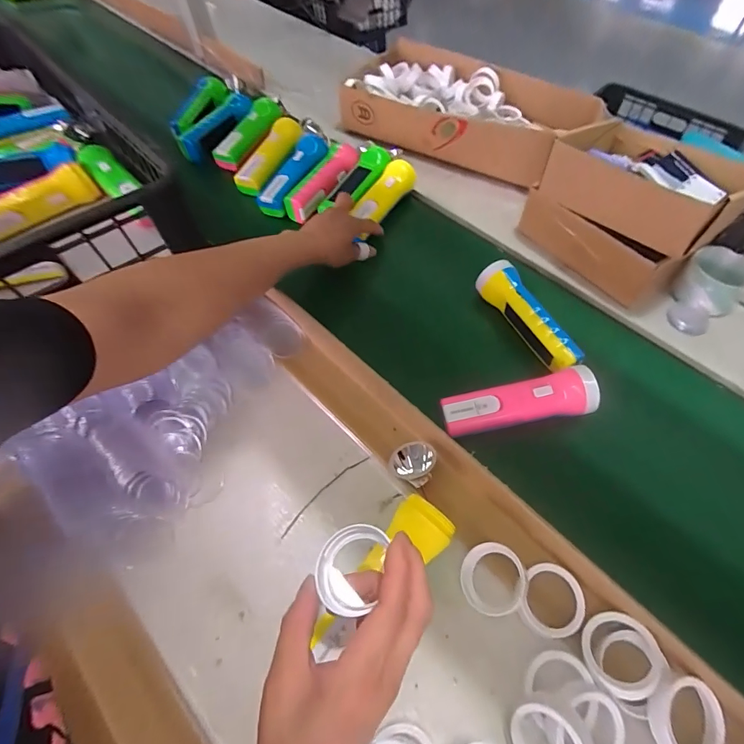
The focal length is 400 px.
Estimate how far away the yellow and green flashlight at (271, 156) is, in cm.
63.8
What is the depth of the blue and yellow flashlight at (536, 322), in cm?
49.2
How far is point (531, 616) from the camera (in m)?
0.325
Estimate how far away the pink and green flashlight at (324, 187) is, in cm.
62.2
